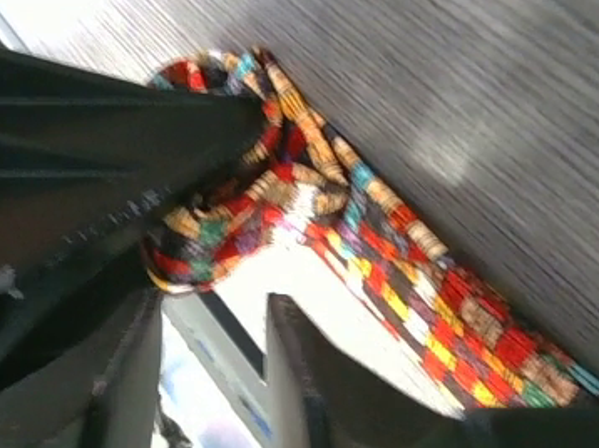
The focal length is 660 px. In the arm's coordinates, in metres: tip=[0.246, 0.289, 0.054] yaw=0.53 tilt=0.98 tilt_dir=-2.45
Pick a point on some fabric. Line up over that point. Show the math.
Fabric: pixel (300, 186)
Going straight down, the gripper lands at: (317, 235)
Offset right in the picture ≈ -0.005 m
Offset up in the picture ≈ 0.018 m
Picture right, in the arm's axes = (cos(yaw), sin(yaw)) = (cos(0.53), sin(0.53)) = (0.863, 0.506)
Picture up, in the arm's axes = (-sin(yaw), cos(yaw)) = (-0.506, 0.863)
Move = offset right * picture right + offset up * picture up = -0.005 * (0.863, 0.506) + 0.018 * (-0.506, 0.863) = (-0.013, 0.013) m
New position = tip + move = (0.246, 0.289) + (-0.013, 0.013) = (0.233, 0.302) m
Distance to move = sqrt((-0.013)^2 + 0.013^2) = 0.018 m
Lined up already (within 0.02 m)? 0.018 < 0.02, so yes
